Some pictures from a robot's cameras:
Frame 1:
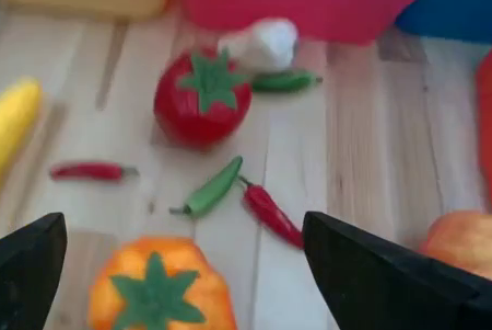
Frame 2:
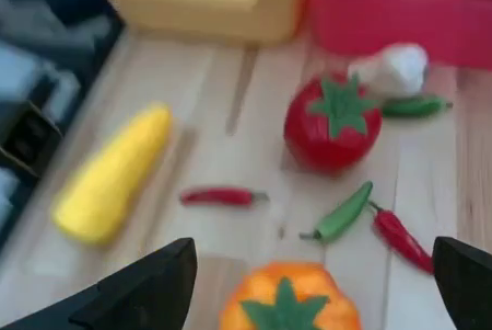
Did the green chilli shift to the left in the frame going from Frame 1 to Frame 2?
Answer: No.
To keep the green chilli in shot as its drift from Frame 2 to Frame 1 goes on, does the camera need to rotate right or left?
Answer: Left.
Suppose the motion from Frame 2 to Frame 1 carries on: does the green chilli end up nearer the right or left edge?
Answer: Left.
